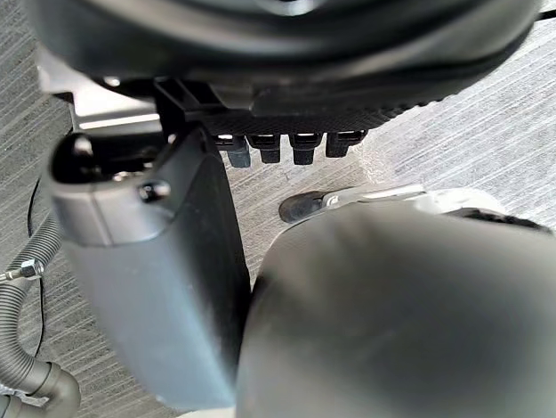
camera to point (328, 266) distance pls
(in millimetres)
Approximately 96 millimetres.
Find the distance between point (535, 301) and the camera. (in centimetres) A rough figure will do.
Close to 7 centimetres.
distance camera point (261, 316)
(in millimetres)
It's about 82 millimetres away.
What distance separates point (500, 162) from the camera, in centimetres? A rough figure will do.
Estimated at 61 centimetres.
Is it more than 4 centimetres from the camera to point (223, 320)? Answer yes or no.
yes
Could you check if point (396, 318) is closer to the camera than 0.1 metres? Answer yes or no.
yes
